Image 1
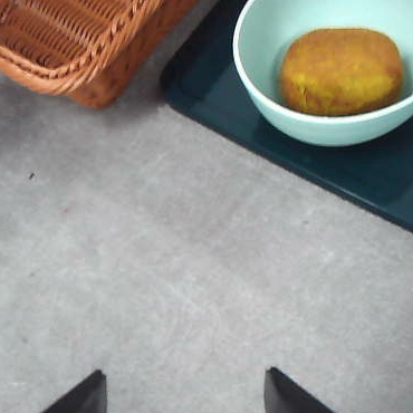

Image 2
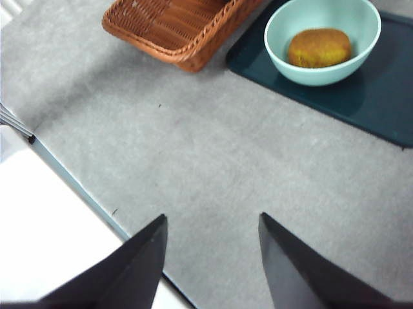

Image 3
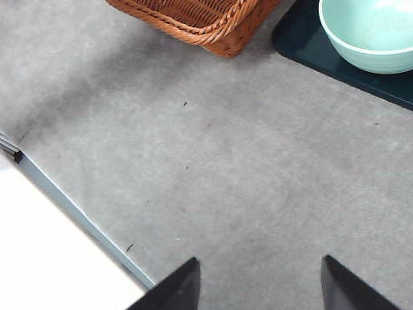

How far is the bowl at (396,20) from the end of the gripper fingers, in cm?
33.1 centimeters
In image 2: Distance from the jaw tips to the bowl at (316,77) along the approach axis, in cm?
21.7 centimeters
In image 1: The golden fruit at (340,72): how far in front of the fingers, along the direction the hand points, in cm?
19.7 centimeters
